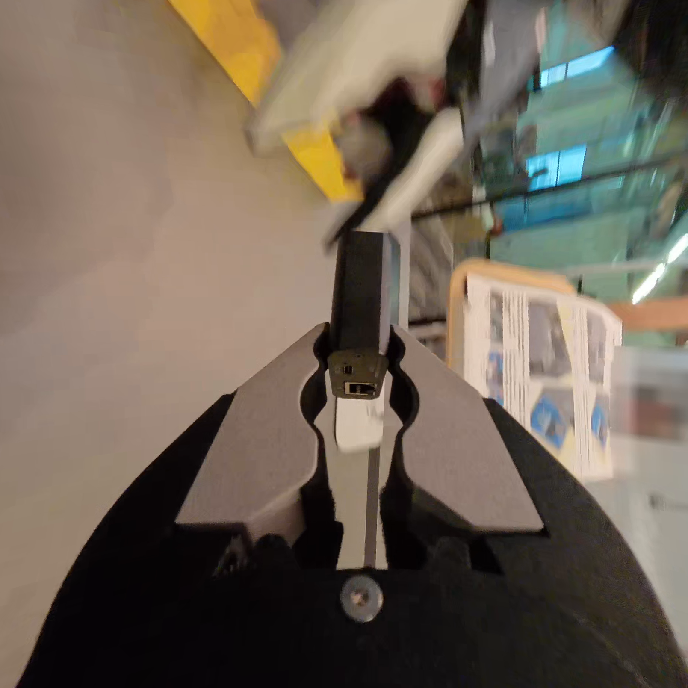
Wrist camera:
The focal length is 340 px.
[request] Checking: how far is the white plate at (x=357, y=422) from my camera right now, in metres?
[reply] 0.539 metres.
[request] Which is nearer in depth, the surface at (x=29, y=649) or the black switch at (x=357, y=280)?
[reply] Going with the black switch at (x=357, y=280).
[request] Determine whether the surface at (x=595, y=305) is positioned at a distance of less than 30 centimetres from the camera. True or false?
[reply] false
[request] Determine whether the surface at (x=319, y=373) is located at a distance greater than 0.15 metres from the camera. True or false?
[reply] false
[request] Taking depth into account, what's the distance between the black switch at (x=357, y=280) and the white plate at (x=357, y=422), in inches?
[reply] Around 17.3 inches, point to point.
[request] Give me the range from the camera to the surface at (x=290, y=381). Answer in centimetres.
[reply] Looks like 10.0 centimetres.
